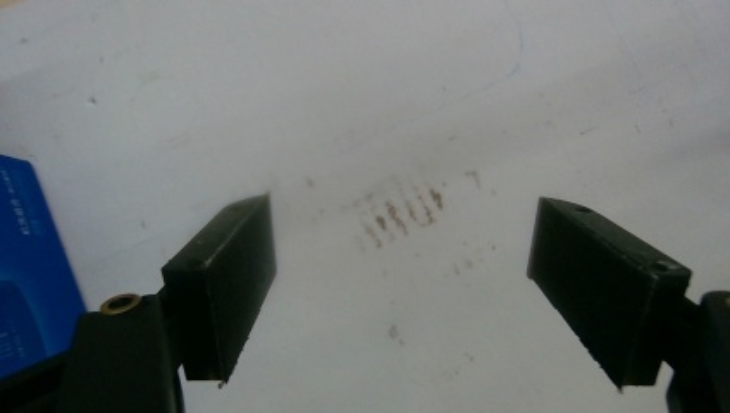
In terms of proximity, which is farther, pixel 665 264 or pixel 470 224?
pixel 470 224

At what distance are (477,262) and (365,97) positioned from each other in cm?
15.0

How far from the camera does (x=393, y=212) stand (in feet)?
0.912

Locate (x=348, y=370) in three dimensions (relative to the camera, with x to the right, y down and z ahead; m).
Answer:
(-0.012, 0.119, 0.270)

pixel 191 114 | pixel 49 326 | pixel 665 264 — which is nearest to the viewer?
pixel 665 264

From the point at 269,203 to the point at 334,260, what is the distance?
0.064m

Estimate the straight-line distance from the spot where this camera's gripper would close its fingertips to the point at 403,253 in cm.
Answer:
16.6

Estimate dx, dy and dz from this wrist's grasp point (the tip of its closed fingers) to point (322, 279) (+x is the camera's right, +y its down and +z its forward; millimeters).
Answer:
(-41, 46, 160)

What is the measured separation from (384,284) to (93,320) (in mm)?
223

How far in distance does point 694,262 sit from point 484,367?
18.0 cm

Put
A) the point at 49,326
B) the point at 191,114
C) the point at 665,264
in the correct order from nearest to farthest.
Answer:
the point at 665,264 < the point at 49,326 < the point at 191,114

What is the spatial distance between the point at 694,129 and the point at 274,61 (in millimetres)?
329

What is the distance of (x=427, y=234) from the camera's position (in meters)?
0.277

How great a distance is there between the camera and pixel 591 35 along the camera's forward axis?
0.957ft

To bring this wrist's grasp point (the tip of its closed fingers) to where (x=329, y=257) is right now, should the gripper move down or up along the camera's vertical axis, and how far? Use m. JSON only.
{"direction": "down", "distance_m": 0.030}

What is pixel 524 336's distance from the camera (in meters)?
0.274

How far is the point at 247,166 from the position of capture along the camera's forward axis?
10.92 inches

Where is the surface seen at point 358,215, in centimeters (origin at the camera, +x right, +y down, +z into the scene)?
(-0.5, 0.7, 27.7)

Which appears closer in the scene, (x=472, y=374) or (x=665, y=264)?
(x=665, y=264)

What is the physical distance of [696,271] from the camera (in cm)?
28.1

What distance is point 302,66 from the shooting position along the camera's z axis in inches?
11.17

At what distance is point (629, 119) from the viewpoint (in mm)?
288

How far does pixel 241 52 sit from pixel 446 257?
0.717 feet

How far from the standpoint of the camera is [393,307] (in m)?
0.273

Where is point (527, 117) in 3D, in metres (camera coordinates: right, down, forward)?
(0.124, -0.068, 0.286)

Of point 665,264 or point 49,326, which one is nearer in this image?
point 665,264

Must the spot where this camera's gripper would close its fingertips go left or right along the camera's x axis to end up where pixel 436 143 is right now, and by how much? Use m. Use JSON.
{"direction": "right", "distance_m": 0.044}
